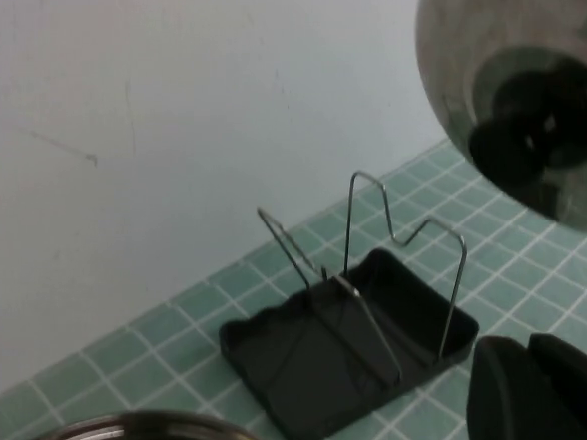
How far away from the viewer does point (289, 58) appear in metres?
0.593

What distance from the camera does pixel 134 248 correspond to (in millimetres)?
558

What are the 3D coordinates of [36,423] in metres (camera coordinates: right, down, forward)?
(-0.217, 0.173, 0.509)

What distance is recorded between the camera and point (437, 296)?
1.966 ft

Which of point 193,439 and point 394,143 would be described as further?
point 394,143

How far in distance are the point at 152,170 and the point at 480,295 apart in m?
0.363

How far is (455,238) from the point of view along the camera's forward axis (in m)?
0.724

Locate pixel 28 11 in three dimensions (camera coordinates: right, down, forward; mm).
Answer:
(-173, -136, 397)

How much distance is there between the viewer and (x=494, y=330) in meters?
0.599

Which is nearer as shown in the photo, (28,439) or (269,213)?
(28,439)

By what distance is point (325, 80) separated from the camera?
65.0 cm

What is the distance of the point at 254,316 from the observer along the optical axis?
0.595 meters

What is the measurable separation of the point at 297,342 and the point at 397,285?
0.127m

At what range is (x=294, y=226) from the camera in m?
0.735

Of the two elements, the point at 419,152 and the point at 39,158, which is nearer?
the point at 39,158

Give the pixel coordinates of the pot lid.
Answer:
[528,71]

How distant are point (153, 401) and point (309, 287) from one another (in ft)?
0.629

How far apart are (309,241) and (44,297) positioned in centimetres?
31.4
